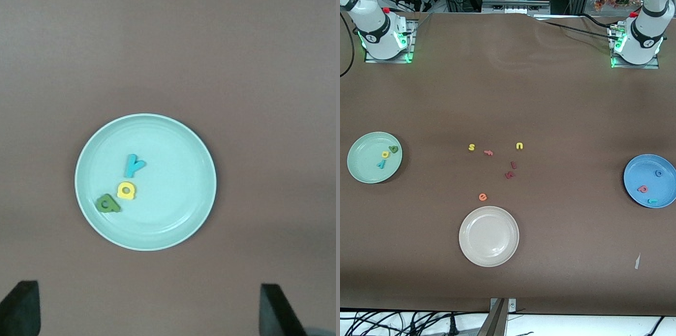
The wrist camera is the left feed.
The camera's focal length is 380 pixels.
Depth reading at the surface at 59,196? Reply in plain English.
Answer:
I'd say 56.4 centimetres.
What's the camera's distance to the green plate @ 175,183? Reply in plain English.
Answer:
54.6 centimetres, roughly.
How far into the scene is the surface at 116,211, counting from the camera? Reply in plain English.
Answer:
Approximately 55.3 centimetres.
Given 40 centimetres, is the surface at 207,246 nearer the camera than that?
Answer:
No.
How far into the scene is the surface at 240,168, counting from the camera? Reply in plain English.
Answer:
Its depth is about 54.1 centimetres.
